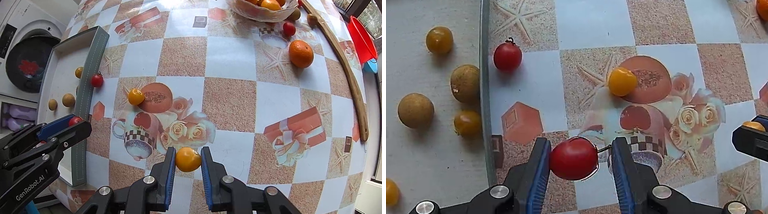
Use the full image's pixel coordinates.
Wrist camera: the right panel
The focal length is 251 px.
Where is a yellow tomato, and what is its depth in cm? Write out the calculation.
Pixel: (621, 80)
Edges: (610, 93), (631, 71)
Apparent size = sqrt((631 - 610)^2 + (93 - 71)^2) = 30 px
True size: about 2.3 cm
Depth = focal length * true size / apparent size = 251 * 2.3 / 30 = 19.2 cm
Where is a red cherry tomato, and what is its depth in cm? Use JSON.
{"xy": [574, 159], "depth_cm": 10.9}
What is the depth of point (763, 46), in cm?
24.3
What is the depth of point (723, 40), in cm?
23.2
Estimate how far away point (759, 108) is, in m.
0.222
